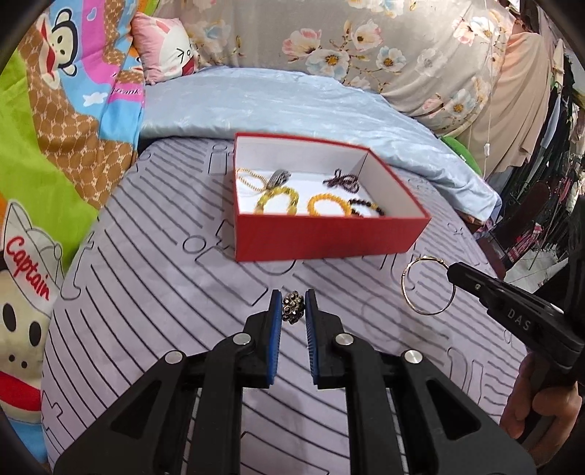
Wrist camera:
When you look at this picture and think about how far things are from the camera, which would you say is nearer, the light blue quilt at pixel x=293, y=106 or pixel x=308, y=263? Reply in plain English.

Pixel x=308, y=263 is nearer the lens.

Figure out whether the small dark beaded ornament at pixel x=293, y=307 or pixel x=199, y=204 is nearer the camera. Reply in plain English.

The small dark beaded ornament at pixel x=293, y=307, I think.

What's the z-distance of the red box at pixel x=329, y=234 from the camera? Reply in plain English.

It's 21.6 cm away.

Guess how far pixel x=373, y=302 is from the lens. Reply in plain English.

Estimated at 22.4 cm.

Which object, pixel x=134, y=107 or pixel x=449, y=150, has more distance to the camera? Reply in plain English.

Pixel x=449, y=150 is farther.

